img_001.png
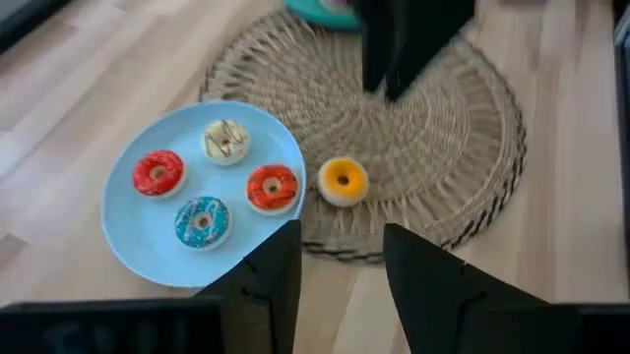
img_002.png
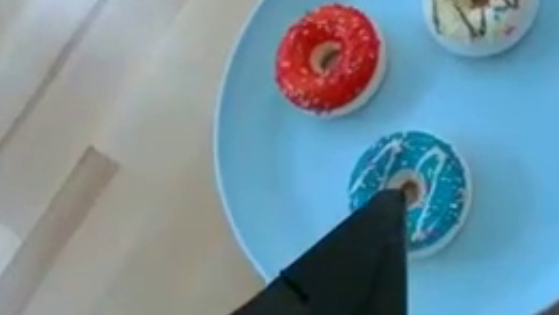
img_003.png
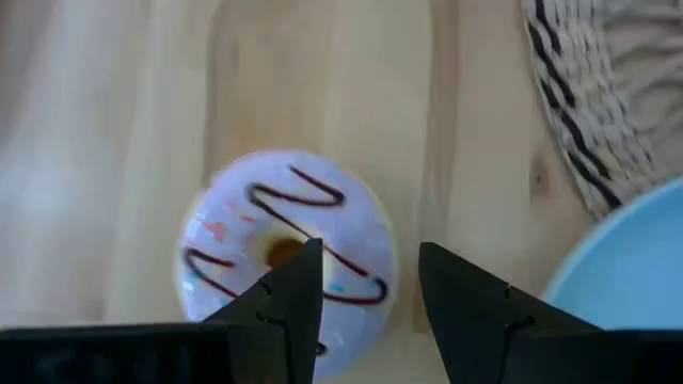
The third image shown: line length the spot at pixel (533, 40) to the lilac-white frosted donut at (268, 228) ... 0.137 m.
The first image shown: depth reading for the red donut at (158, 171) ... 0.308 m.
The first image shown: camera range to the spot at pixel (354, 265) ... 0.292 m.
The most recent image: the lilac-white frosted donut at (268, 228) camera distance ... 0.122 m.
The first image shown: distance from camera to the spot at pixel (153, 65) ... 0.398 m.
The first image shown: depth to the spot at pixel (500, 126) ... 0.367 m.
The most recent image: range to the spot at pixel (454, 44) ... 0.151 m.
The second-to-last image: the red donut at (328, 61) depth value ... 0.309 m.
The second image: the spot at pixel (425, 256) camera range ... 0.271 m.
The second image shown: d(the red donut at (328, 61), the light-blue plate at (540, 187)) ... 0.108 m.
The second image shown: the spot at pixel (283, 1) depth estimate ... 0.327 m.
